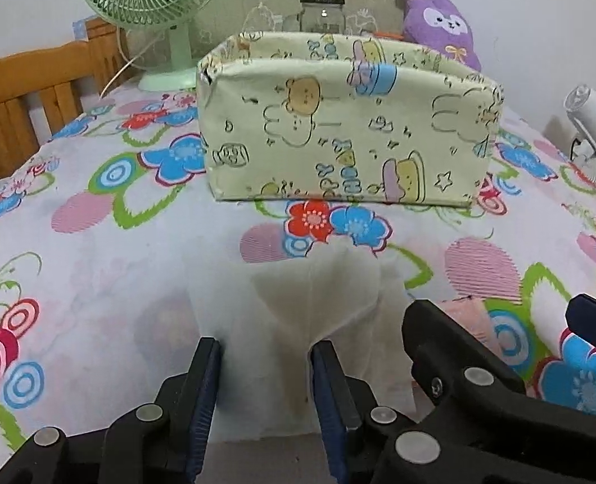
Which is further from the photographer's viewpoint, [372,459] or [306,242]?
[306,242]

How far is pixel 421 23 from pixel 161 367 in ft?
2.097

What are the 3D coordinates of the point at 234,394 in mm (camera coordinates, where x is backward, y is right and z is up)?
(-100, -19, -48)

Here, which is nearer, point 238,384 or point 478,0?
point 238,384

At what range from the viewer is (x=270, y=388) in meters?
0.101

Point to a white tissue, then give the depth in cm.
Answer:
[293,316], 11.3 cm

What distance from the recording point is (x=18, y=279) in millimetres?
171

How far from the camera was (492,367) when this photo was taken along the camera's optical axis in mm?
64

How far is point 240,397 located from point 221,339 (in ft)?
0.066

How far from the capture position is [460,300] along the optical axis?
0.173 meters

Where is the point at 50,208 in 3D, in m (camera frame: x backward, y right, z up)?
(-0.232, -0.202, 0.031)

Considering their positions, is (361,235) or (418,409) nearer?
(418,409)

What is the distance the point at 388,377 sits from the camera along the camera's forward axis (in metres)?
0.118

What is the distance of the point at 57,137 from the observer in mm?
349

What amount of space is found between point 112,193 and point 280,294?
20.0 cm

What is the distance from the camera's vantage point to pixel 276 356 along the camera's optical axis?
0.346 ft

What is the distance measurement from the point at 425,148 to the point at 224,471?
0.208 meters

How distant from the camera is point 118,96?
1.543 feet

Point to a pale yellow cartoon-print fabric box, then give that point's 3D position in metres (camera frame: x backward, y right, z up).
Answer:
(349,131), at (-0.199, 0.032, 0.066)
